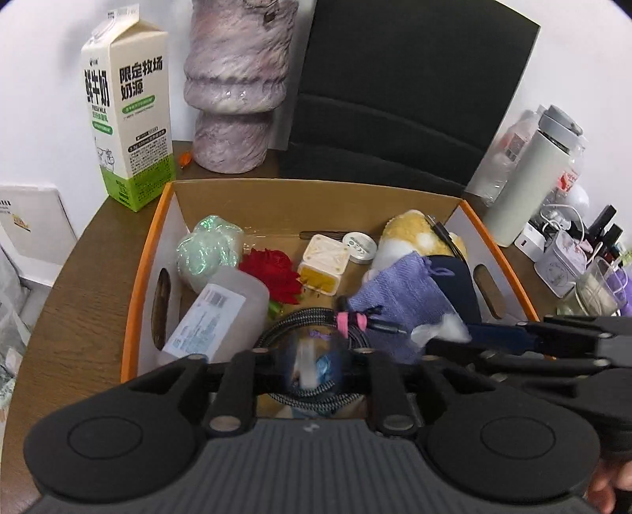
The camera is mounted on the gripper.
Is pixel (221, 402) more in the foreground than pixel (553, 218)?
Yes.
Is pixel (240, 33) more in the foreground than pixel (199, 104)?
Yes.
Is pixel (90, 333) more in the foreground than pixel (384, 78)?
Yes.
